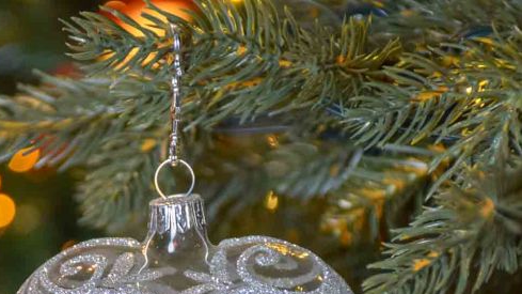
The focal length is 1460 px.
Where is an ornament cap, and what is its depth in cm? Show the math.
Position in the image: (177, 230)
Endpoints: (167, 261), (190, 194)
Apparent span = √((190 - 167)² + (261 - 194)²) = 71 px
Actual span ≈ 1.5 cm
Depth = focal length · actual span / apparent span = 1460 · 1.5 / 71 = 30.8 cm
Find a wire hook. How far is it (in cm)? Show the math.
Position in the image: (174, 115)
Endpoints: (165, 197), (176, 28)
Apparent span = √((176 - 165)² + (197 - 28)²) = 169 px
Actual span ≈ 3.6 cm
Depth = focal length · actual span / apparent span = 1460 · 3.6 / 169 = 31.1 cm
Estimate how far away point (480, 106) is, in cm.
29.9
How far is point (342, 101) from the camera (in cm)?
32.4
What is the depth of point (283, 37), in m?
0.32
